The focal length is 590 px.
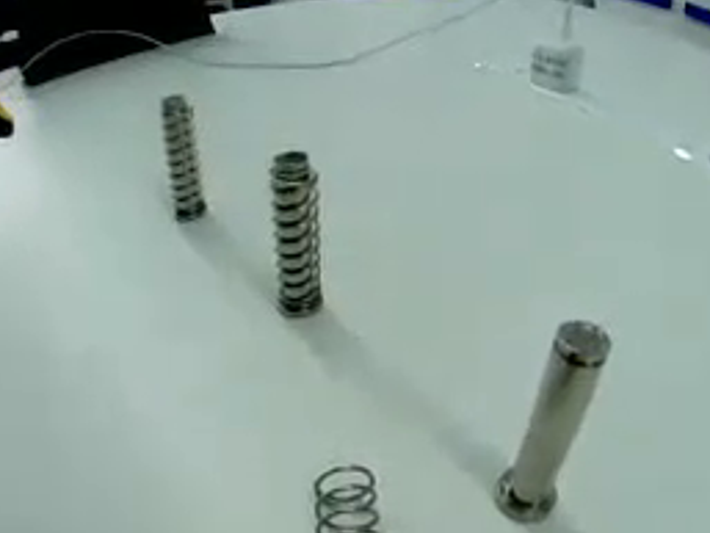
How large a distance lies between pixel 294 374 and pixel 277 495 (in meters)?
0.05

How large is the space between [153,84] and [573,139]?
0.34 m

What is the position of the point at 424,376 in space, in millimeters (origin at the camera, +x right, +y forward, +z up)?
(22, 180, -35)

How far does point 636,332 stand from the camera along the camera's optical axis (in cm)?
20.0

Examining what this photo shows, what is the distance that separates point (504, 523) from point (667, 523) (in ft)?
0.16

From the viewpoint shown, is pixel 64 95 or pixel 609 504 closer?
pixel 609 504

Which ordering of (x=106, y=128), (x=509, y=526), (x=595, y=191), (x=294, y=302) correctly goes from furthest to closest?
(x=106, y=128), (x=595, y=191), (x=294, y=302), (x=509, y=526)

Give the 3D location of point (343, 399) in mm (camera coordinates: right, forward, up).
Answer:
(-3, 172, -40)

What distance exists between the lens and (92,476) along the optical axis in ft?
0.48

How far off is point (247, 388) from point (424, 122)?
0.25 meters

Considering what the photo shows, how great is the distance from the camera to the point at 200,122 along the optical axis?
378 millimetres

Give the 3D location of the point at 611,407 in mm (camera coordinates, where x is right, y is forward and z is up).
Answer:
(82, 168, -43)

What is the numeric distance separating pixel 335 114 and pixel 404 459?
27.9 cm

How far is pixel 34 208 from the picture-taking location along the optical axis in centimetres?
28.6

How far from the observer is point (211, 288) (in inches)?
8.67

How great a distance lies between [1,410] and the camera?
0.543 ft

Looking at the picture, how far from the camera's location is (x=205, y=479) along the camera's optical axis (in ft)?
0.48

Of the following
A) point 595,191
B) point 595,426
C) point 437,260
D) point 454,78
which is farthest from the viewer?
point 454,78

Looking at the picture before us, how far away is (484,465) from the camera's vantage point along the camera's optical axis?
0.15 m

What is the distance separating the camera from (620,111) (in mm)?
424

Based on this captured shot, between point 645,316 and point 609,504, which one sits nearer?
point 609,504

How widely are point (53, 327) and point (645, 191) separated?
0.30 meters

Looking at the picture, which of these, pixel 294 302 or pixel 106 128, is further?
pixel 106 128
